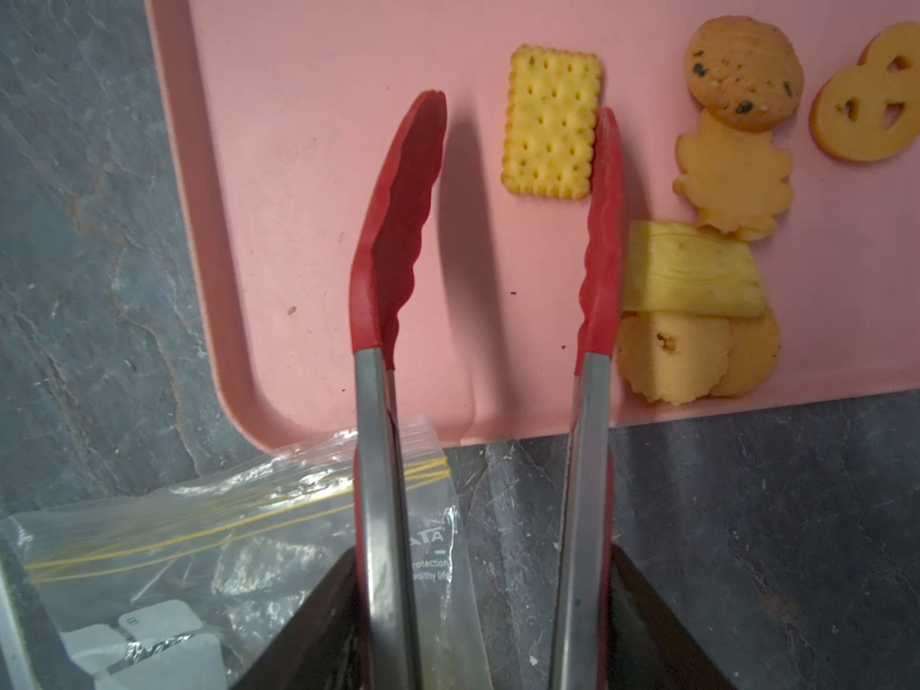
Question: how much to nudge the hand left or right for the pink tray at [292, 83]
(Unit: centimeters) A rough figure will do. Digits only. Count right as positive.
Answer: -7

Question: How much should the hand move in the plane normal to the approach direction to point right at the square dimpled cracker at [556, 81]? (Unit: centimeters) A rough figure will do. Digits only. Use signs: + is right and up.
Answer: 2, 10

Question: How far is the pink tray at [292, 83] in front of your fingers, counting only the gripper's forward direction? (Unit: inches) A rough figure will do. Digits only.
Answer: 4

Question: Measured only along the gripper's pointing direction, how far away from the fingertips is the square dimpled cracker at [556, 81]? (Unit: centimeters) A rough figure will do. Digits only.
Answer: 10

